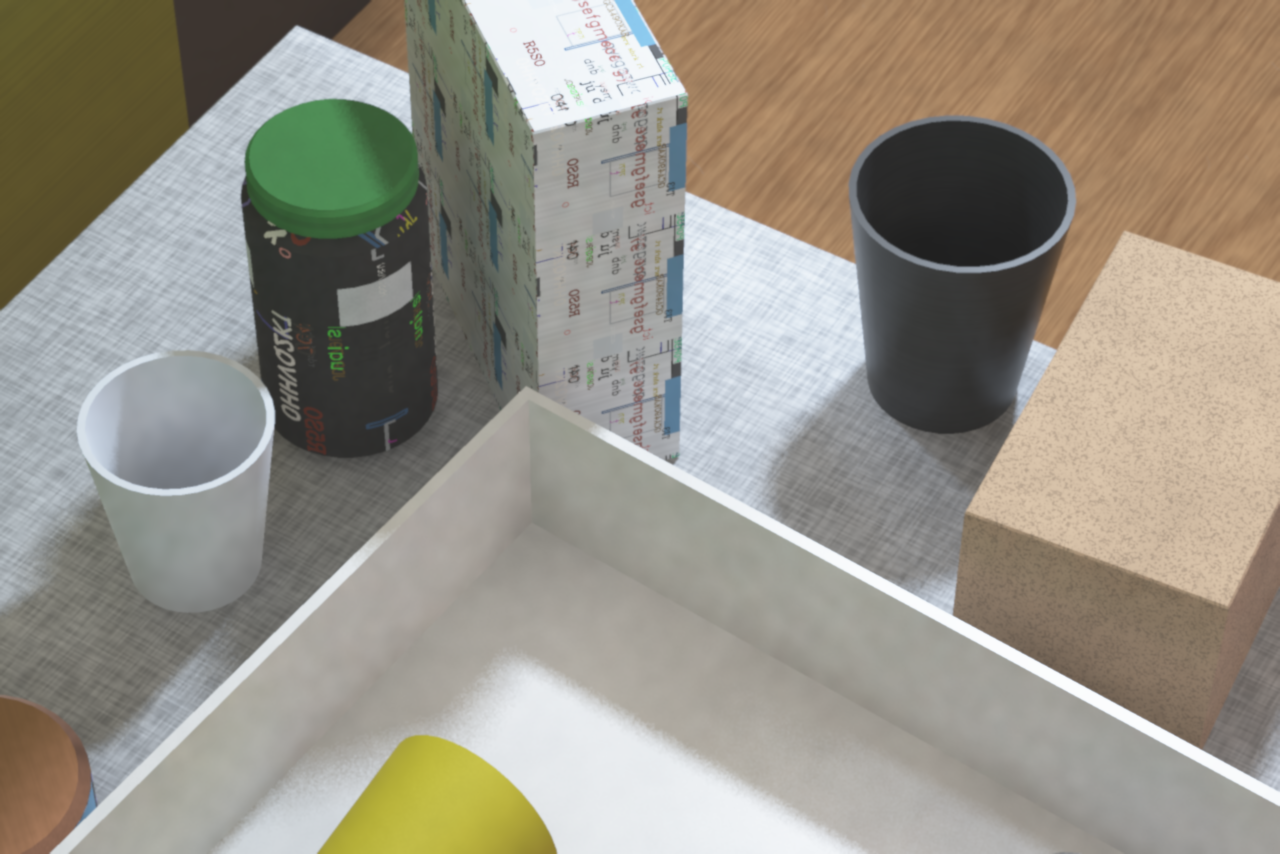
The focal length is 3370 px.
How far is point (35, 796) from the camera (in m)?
1.208
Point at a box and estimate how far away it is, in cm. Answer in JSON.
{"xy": [1140, 492], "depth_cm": 123.2}
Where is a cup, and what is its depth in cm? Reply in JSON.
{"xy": [957, 216], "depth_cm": 137.7}
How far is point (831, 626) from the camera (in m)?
1.257
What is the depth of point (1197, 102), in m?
2.881
